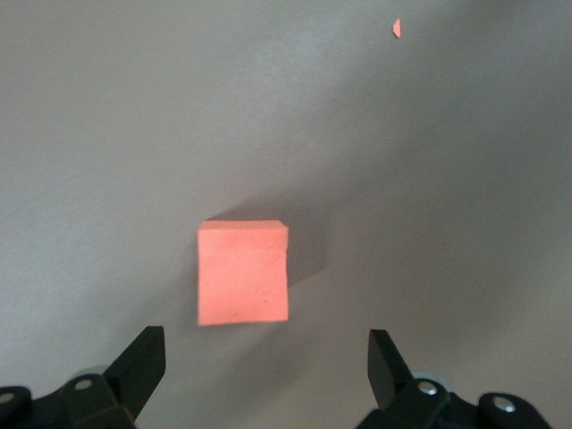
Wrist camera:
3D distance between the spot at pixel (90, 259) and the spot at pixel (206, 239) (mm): 111
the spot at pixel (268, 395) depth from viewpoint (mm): 296
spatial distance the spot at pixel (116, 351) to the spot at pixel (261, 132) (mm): 208
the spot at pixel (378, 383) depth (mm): 133
